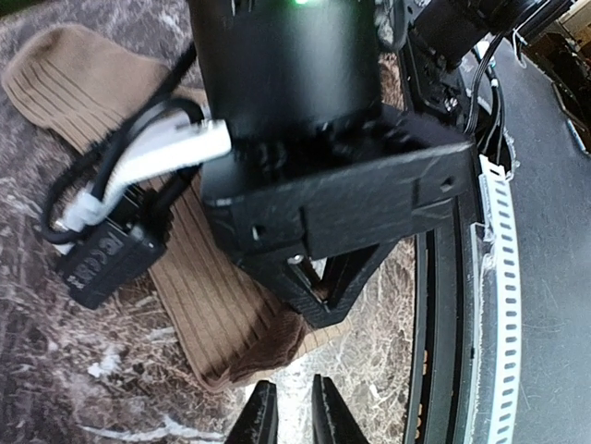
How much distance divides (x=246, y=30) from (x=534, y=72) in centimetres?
61.8

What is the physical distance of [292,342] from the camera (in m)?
0.13

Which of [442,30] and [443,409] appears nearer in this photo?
[443,409]

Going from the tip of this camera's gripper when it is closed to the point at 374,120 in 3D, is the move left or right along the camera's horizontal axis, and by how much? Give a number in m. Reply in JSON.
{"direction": "right", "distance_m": 0.022}

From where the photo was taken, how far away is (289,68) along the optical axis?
0.232 feet

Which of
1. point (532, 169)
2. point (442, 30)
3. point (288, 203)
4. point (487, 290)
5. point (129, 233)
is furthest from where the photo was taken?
point (532, 169)

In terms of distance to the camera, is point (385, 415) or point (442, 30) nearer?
point (385, 415)

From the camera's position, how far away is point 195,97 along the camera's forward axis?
175 millimetres

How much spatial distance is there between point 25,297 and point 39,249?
26 millimetres

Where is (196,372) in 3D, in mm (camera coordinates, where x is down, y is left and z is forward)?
(71, 43, 136)

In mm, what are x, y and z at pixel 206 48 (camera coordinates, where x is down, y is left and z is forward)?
(-47, 22, 75)

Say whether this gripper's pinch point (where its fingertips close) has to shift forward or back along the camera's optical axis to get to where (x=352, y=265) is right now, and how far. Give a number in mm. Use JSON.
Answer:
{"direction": "forward", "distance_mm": 36}

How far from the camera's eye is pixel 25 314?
0.378 ft

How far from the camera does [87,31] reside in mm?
160

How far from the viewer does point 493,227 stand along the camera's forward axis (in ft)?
0.75

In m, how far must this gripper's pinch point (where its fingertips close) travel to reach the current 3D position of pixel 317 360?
0.07

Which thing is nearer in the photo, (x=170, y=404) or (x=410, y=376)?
(x=170, y=404)

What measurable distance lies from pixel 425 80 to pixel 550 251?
0.22 metres

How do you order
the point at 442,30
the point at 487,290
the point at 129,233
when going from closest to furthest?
1. the point at 129,233
2. the point at 487,290
3. the point at 442,30

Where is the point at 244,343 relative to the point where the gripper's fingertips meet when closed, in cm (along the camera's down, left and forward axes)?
(0.5, 2.4, 5.5)

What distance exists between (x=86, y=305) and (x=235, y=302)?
7.2 cm

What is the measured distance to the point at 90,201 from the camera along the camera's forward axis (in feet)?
0.25

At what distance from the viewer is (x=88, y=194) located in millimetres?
75

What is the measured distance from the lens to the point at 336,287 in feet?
0.45

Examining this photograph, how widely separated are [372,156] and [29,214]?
0.17m

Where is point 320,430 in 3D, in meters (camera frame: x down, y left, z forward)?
(0.048, -0.008, 0.062)

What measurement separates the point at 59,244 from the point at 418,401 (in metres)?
0.21
